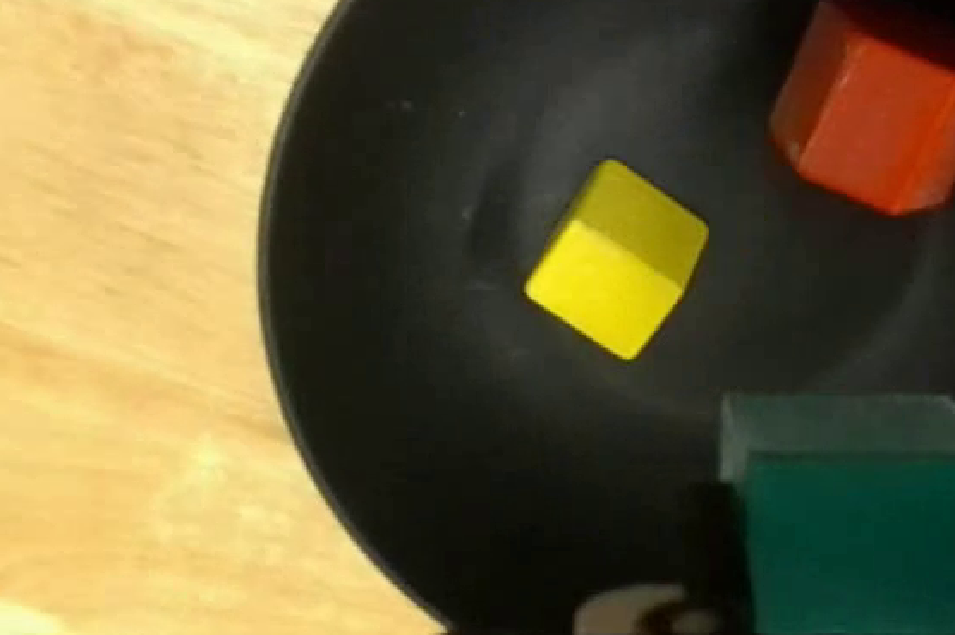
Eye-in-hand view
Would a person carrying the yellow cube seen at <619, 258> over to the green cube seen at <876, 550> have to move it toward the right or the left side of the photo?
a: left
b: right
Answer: b: right
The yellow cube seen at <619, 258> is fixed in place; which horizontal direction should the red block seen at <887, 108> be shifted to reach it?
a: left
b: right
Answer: a: left
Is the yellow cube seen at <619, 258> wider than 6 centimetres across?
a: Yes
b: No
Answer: b: No
